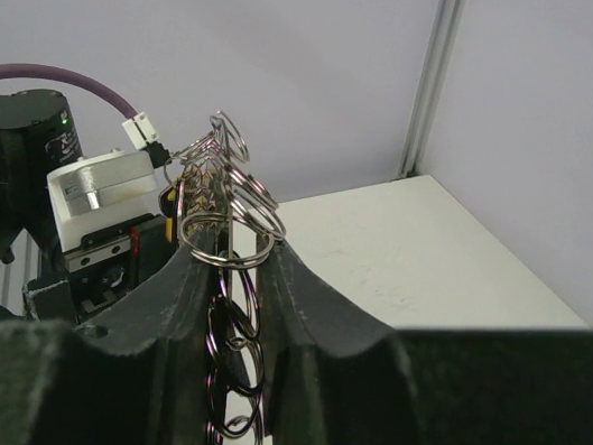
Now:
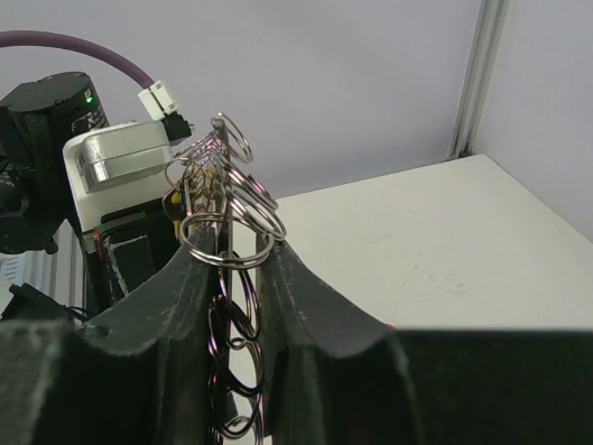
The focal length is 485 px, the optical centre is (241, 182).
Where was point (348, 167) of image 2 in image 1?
[303, 182]
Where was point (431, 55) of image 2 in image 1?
[383, 80]
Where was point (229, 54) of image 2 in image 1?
[192, 70]
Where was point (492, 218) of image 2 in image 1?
[435, 235]
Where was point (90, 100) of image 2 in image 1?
[65, 121]
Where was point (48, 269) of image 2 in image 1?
[1, 279]
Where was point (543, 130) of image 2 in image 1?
[482, 155]
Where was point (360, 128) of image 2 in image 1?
[315, 145]
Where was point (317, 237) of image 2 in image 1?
hidden
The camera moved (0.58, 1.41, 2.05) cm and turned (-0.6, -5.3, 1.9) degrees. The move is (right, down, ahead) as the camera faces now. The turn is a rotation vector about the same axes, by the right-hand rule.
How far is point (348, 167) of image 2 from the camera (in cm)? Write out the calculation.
Same point in image 1: (303, 182)
Lens distortion: small
With the camera's turn undone = (303, 182) rotated by (0.6, 5.3, -1.9) degrees = (349, 174)
Parallax in y = 174 - 167 = 7 px, too small to triangulate
Estimated depth ~ 92.2 cm
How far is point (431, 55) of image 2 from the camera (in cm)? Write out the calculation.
Same point in image 1: (383, 80)
Lens distortion: small
With the camera's turn undone = (383, 80) rotated by (0.6, 5.3, -1.9) degrees = (430, 66)
Parallax in y = 66 - 55 = 11 px
Pixels from centre = 66 - 182 = -116 px
Depth = (focal length * move down - pixels from centre * move ahead) / parallax = (485 * 1.41 - (-116) * 2.05) / 11 = (683.85 - (-237.8)) / 11 = 921.65 / 11 = 83.8 cm
